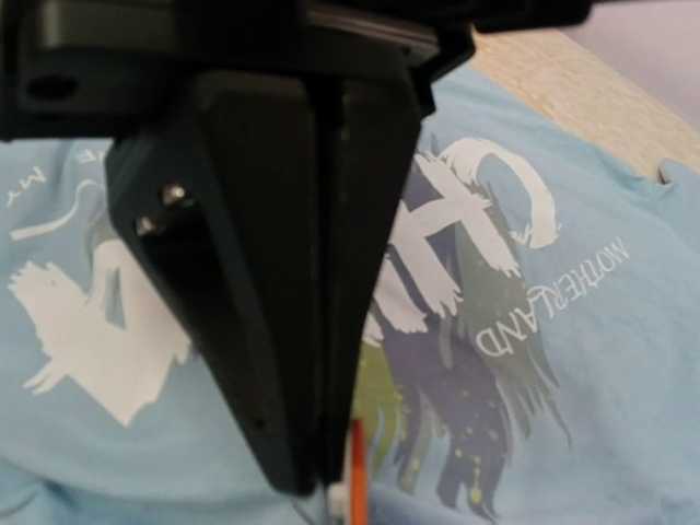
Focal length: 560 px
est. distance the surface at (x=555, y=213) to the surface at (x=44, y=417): 29.4 centimetres
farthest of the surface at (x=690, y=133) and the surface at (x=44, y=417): The surface at (x=690, y=133)
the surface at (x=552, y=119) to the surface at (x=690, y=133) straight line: 19.9 centimetres
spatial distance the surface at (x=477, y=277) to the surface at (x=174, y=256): 18.0 centimetres
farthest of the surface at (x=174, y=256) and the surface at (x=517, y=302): The surface at (x=517, y=302)
